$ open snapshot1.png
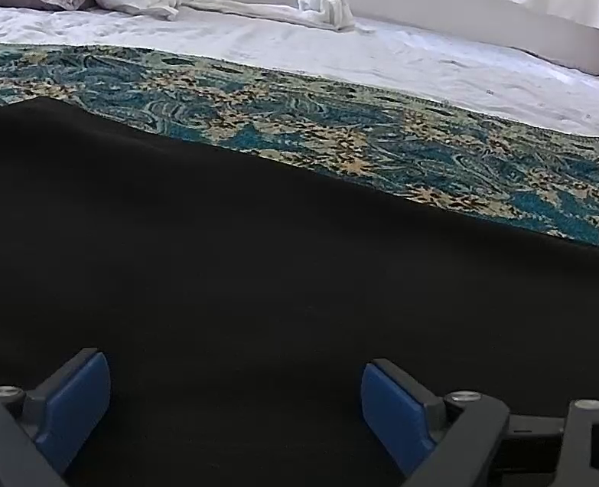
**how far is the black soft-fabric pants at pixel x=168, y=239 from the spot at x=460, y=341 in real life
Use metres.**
0.115 m

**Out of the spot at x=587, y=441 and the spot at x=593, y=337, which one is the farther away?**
the spot at x=593, y=337

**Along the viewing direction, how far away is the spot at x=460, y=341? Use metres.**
0.195 m

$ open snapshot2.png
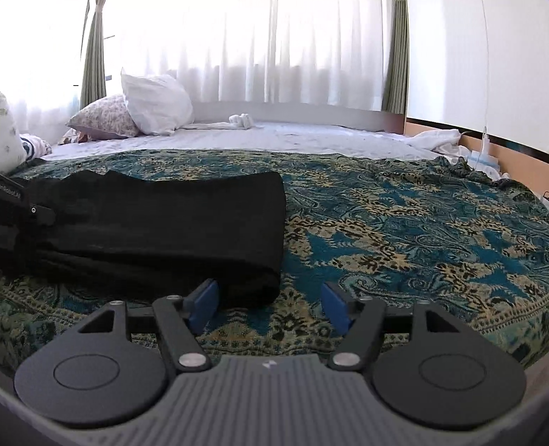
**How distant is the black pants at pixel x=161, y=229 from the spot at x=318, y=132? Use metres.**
1.130 m

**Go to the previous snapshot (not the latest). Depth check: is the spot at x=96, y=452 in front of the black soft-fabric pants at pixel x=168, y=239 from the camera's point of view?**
yes

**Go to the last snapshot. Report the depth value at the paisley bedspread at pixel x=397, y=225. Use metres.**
0.287 m

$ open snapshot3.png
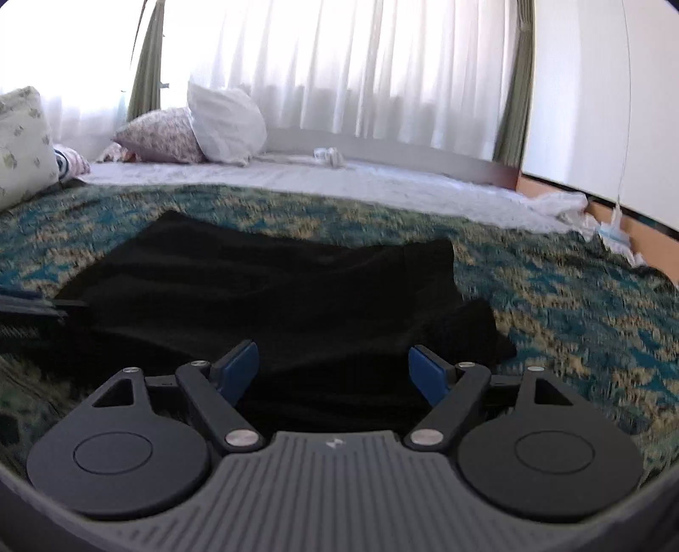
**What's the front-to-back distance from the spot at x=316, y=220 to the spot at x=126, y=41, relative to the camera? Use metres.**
0.784 m

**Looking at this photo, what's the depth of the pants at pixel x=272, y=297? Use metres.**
0.210 m

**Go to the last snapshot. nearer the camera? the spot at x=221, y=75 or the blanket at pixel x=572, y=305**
the blanket at pixel x=572, y=305

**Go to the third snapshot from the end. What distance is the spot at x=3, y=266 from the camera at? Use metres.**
0.180 m

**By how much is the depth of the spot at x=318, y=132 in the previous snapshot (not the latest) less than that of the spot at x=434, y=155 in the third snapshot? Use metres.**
0.442 m

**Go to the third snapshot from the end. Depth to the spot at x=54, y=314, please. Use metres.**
0.167 m

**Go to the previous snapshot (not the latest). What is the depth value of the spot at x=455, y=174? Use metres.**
0.543 m

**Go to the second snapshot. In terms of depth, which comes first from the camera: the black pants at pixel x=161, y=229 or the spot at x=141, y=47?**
the black pants at pixel x=161, y=229

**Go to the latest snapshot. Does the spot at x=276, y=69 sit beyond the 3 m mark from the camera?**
no

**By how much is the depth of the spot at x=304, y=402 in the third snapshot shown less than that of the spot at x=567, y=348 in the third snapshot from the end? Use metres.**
0.054 m

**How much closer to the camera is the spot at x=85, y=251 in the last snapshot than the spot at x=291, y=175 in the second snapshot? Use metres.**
0.184 m

